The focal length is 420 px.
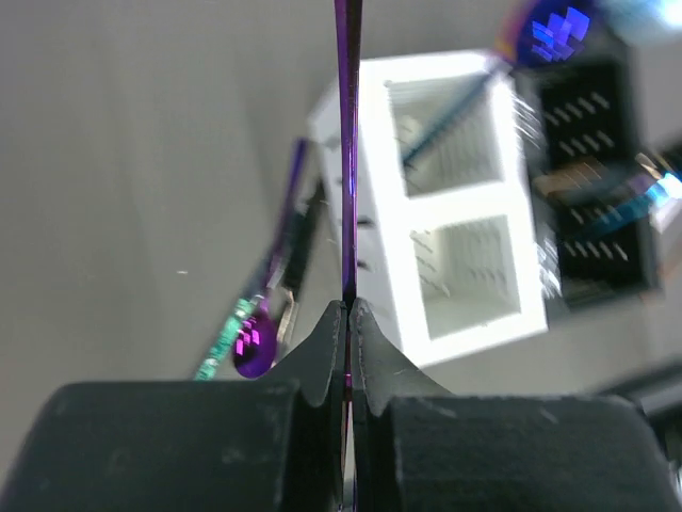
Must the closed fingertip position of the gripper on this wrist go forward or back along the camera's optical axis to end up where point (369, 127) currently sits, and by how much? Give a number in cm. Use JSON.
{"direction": "forward", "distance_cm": 10.0}

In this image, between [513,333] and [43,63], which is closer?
[513,333]

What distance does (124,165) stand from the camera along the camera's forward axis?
332 mm

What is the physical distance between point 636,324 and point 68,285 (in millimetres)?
578

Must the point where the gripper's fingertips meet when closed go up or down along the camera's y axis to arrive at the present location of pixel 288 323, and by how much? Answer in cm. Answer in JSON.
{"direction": "down", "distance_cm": 4.0}

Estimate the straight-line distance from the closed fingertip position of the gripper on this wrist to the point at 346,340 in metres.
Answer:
0.045

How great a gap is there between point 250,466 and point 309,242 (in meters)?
0.344

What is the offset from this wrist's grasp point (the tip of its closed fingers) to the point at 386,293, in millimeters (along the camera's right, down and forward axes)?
(25, 5, 118)

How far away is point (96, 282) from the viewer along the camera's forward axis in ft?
1.085

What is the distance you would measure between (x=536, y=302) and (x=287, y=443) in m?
0.285

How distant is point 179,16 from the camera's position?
33.8cm

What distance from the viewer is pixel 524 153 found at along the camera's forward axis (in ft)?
0.909

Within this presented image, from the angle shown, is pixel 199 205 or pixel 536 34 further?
pixel 199 205

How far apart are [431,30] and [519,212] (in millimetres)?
223

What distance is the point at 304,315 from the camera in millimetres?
375

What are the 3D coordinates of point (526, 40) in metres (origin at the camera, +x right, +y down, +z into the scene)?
(0.107, -0.129, 0.245)

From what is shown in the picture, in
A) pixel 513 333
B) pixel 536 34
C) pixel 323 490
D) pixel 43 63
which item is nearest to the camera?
pixel 323 490

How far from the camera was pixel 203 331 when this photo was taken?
1.159ft

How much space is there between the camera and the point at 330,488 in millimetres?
70

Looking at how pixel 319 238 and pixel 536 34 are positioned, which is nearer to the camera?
pixel 536 34

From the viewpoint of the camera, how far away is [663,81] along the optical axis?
470mm

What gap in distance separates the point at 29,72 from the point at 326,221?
256 mm

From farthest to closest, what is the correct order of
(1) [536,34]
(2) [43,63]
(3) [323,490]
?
1. (2) [43,63]
2. (1) [536,34]
3. (3) [323,490]

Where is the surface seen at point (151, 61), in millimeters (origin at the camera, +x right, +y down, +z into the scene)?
(-158, -158, 334)

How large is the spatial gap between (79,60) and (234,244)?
0.185m

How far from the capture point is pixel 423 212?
260 millimetres

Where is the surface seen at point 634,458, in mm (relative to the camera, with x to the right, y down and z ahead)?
(21, 15, 30)
